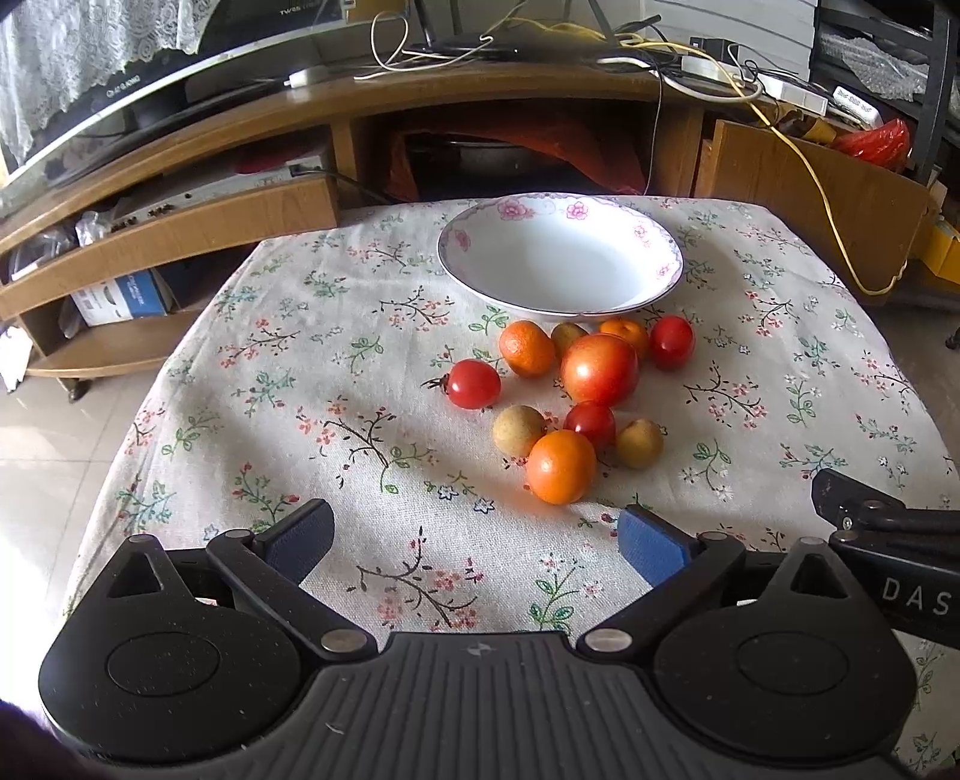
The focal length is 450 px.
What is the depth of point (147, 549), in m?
0.076
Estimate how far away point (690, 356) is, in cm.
26.1
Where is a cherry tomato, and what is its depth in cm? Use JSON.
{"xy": [671, 336], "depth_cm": 25.6}
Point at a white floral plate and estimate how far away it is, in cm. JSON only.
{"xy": [558, 255], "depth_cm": 35.0}
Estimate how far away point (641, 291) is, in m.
0.305
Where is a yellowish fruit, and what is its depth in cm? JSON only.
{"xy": [641, 440], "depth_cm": 21.3}
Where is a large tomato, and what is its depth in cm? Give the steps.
Pixel: (601, 369)
Edges: (562, 365), (638, 372)
Size in pixels = sqrt((638 - 562)^2 + (372 - 365)^2) = 76 px
Actual size ≈ 4.2 cm
Depth = focal length * actual size / size in pixels = 450 * 4.2 / 76 = 24.9 cm
